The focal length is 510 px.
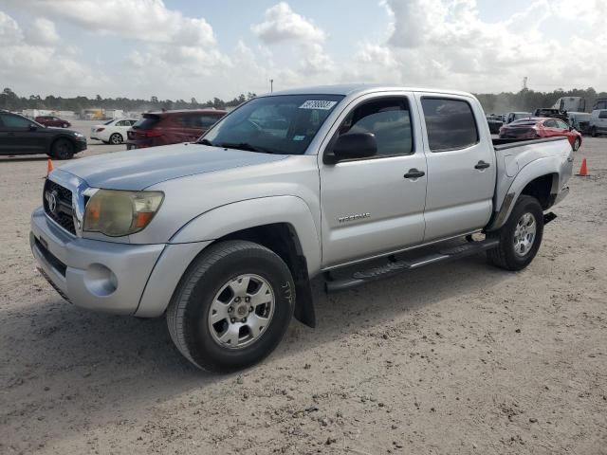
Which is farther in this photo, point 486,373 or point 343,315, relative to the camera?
point 343,315

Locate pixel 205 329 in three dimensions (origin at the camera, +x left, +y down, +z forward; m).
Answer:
(0.60, 0.62, 3.10)

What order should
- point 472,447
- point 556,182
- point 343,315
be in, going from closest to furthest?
point 472,447 → point 343,315 → point 556,182

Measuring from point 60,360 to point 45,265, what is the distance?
67cm

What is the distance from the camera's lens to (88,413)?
2920mm

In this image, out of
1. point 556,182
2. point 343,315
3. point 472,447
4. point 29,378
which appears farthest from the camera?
point 556,182

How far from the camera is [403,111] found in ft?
14.0

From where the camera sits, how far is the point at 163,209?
2.93 metres

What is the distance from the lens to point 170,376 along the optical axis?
10.9 ft

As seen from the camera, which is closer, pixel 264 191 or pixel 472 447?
pixel 472 447

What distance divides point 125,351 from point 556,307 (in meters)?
3.64

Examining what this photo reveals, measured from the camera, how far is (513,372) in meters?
3.39

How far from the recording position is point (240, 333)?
11.0 ft

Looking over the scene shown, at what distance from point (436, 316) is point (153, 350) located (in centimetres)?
232

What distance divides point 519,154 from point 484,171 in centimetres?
63

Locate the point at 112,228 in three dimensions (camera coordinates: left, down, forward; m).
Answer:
(1.12, 0.01, 2.96)

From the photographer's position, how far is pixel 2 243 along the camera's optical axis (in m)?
6.30

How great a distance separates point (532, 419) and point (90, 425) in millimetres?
2481

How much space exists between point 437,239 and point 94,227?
2.93 metres

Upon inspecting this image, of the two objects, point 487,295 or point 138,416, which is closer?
point 138,416

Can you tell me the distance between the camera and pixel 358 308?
4484mm

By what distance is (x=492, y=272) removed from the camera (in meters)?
5.49

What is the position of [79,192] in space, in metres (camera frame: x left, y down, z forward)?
(1.39, -0.21, 3.14)
